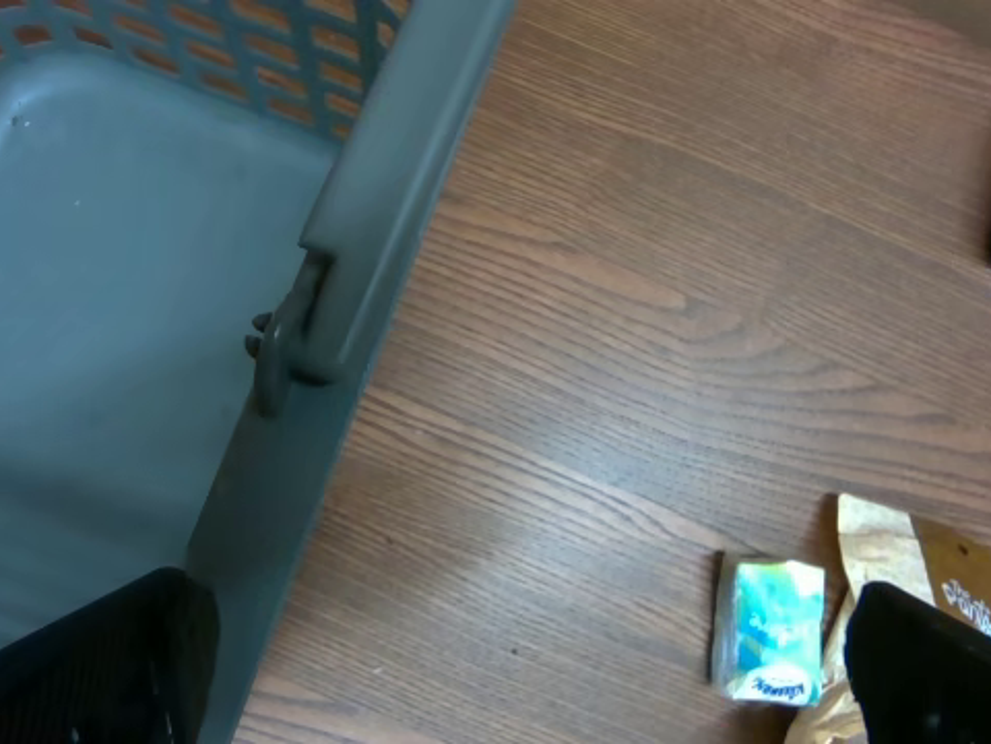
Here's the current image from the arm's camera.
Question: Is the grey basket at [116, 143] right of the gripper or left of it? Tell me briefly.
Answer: left

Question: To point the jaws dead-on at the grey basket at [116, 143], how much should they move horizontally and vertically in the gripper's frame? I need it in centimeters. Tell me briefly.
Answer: It's 21.4 centimetres to the left and 2.7 centimetres up.

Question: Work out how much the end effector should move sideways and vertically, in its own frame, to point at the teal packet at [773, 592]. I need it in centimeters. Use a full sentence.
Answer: The gripper should go 13.2 centimetres to the right and 18.8 centimetres down.

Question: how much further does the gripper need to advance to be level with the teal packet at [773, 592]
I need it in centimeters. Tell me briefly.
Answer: Roughly 19.7 centimetres ahead of the tips.

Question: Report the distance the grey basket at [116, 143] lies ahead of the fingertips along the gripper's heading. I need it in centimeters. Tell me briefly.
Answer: Close to 29.5 centimetres.

